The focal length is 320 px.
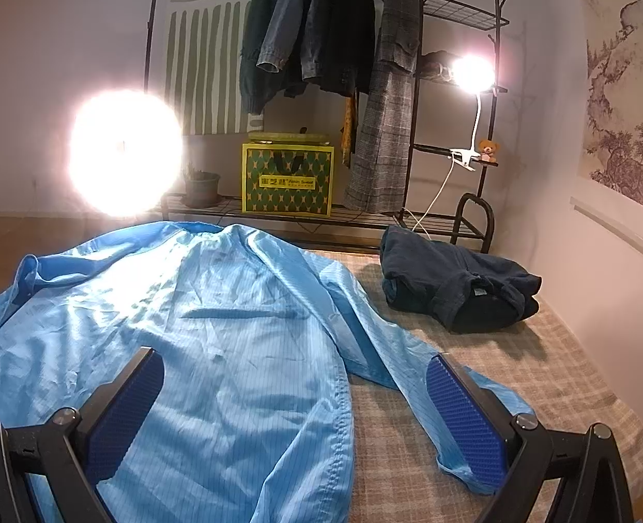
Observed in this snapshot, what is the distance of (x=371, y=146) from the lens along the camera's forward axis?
0.962m

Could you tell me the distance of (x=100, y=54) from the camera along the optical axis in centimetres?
124.6

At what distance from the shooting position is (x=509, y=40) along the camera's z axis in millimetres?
1179

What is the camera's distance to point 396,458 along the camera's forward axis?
285 mm

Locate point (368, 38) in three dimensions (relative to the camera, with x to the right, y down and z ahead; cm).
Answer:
(16.4, -69.9, 81.1)

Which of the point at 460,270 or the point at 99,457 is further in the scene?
the point at 460,270

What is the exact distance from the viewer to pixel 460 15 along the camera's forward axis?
95.3 cm

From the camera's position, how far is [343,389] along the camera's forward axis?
0.339 meters

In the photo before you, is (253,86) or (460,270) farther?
(253,86)

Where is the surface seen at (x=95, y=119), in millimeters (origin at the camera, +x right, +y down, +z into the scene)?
(-588, -379, 617)

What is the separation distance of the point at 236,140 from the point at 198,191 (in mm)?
266

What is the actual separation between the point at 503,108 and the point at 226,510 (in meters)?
1.908

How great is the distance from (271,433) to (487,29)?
164.3 cm

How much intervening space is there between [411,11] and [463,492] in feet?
3.842

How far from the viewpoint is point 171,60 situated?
0.988m

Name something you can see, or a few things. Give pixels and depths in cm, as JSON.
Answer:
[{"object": "folded dark navy garment", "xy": [460, 287], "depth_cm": 52.5}, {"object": "checked table", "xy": [522, 349], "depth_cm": 46.6}, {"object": "yellow-green box", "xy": [287, 180], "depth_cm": 114.8}, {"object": "clip lamp", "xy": [473, 72], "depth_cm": 80.5}]

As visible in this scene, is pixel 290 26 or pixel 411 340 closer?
pixel 411 340

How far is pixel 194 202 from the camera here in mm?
1253
